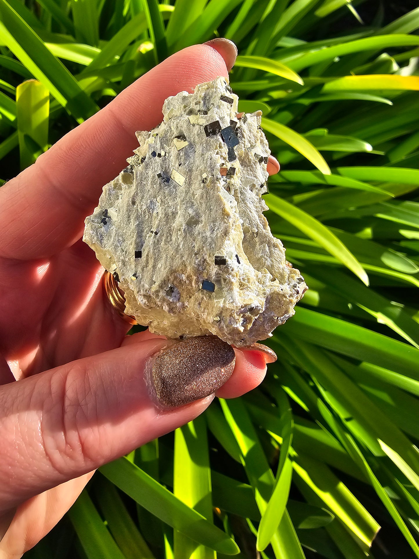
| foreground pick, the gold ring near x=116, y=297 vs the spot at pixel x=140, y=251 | the spot at pixel x=140, y=251 |
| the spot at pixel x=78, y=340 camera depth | 10.9 centimetres |
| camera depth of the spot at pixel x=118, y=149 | 9.6 centimetres |
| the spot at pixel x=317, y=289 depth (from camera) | 12.8 centimetres |
